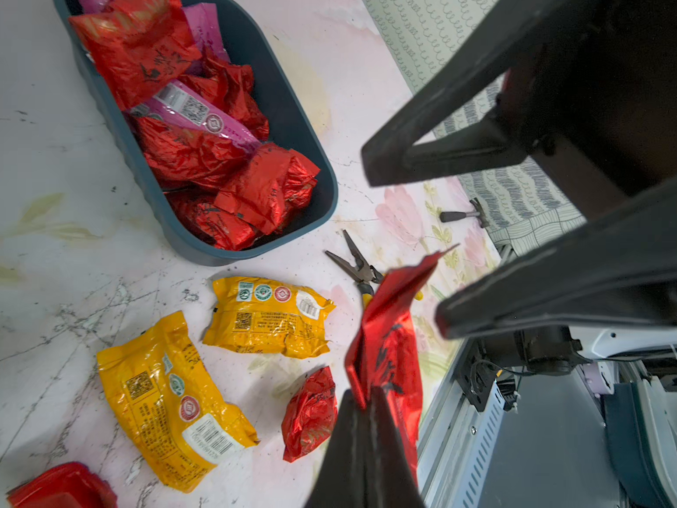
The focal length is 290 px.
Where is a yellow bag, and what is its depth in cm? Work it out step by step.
Location: (179, 423)
Endpoints: (133, 339), (213, 468)
Size in the image = √((213 - 133)² + (468 - 339)²) = 152 px
Physical size ≈ 9.6 cm
Depth = focal length · physical size / size in the image = 290 · 9.6 / 152 = 18.3 cm
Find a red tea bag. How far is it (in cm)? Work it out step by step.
Location: (307, 425)
Endpoints: (297, 458), (326, 366)
Size in the image = √((326 - 297)² + (458 - 366)²) = 96 px
Physical size ≈ 8.1 cm
Depth = focal length · physical size / size in the image = 290 · 8.1 / 96 = 24.5 cm
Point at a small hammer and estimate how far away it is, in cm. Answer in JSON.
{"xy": [450, 215], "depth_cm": 56.1}
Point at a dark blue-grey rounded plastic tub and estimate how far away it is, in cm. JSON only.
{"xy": [293, 134], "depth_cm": 32.0}
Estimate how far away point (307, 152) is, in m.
0.317
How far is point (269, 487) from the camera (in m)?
0.242
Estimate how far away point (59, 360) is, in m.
0.190
